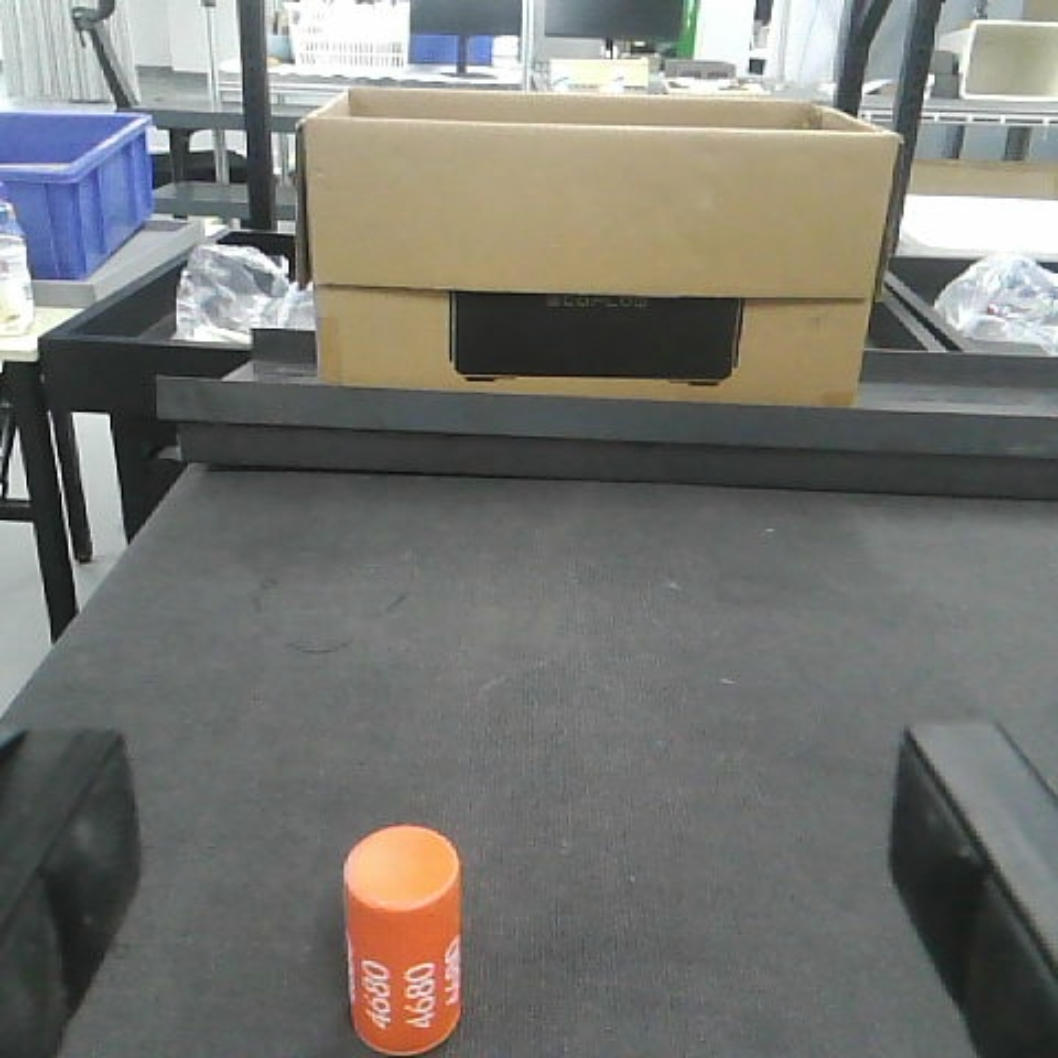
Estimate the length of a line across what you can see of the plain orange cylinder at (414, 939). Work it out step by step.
Real size ≈ 4.3 cm
Opposite edges: (347, 941), (460, 939)
Size in the image = √((460 - 347)² + (941 - 939)²) = 113 px
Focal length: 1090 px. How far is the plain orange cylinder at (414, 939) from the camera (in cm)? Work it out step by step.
Depth = focal length × real size / size in the image = 1090 × 4.3 / 113 = 41.5 cm
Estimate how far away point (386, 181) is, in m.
0.83
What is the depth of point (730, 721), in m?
0.63
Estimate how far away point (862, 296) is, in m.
0.88
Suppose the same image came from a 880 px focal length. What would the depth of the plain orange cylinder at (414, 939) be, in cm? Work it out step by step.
Depth = focal length × real size / size in the image = 880 × 4.3 / 113 = 33.5 cm
